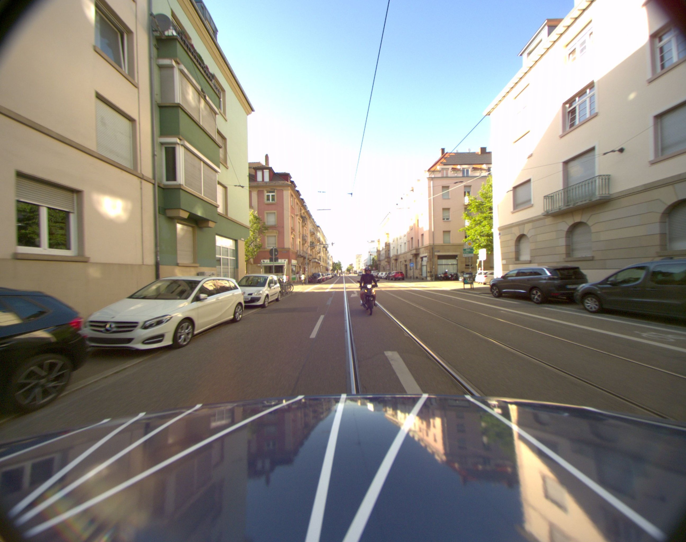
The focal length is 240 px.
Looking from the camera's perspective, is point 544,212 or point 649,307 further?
point 544,212

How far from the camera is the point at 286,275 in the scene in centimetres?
3454

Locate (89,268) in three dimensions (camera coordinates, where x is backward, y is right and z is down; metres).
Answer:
(-7.23, -7.64, -0.15)

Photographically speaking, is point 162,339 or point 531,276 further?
point 531,276

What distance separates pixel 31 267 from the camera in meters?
5.90

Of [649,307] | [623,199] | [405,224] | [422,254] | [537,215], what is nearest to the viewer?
[649,307]

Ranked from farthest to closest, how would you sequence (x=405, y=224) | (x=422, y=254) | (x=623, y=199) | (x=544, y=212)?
(x=405, y=224) → (x=422, y=254) → (x=544, y=212) → (x=623, y=199)

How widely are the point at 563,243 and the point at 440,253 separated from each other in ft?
69.7

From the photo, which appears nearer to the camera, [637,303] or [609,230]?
[637,303]

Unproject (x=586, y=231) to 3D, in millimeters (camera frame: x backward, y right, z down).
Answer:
(-12519, 12579, -2162)

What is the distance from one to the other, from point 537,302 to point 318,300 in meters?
10.7

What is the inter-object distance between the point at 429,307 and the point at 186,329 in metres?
8.68

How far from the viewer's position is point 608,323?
7.10 metres

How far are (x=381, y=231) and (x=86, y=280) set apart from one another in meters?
73.8

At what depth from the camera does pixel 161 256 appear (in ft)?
33.1

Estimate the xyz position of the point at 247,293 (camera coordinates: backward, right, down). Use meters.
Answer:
(-10.81, -4.37, 0.90)

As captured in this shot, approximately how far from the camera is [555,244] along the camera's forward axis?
1399 centimetres

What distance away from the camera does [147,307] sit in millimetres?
5346

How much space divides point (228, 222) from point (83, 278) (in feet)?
31.9

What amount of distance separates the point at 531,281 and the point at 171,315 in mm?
13574

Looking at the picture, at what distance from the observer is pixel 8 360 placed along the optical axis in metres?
2.66

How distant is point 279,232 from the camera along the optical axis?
1360 inches

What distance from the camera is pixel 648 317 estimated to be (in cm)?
681
